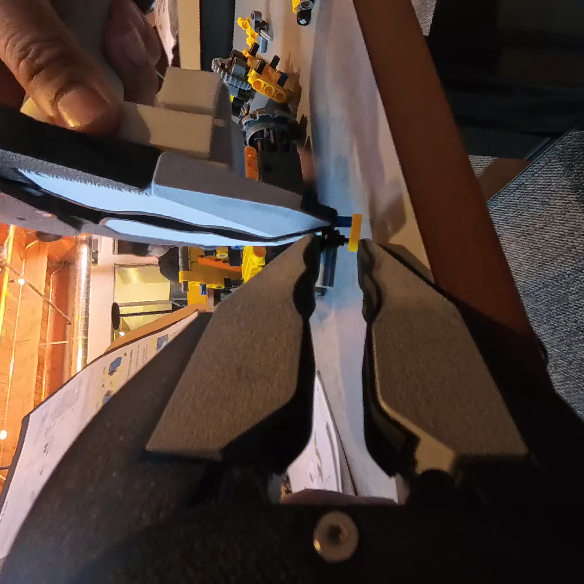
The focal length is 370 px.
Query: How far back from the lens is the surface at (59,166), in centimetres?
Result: 11.8
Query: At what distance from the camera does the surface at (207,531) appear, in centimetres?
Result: 5.4
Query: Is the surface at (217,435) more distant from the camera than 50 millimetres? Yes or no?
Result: yes
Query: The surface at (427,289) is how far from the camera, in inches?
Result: 3.9
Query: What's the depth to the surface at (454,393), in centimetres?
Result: 7.1
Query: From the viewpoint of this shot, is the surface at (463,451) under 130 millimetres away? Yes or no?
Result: yes
